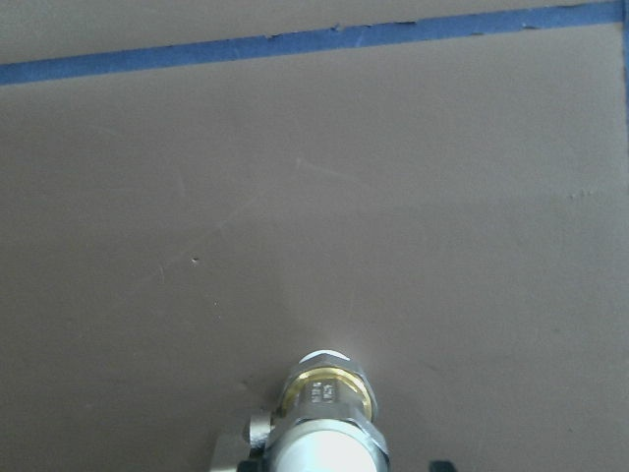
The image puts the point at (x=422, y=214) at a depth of 21.8 cm.
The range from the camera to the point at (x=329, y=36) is 21.4 cm.
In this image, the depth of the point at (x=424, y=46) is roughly 21.4 cm.
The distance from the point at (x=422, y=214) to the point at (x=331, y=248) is 4.6 cm.
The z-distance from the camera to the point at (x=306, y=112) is 21.7 cm.
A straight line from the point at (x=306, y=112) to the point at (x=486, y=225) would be 10.1 cm long.
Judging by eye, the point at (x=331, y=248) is 22.0 cm from the camera.
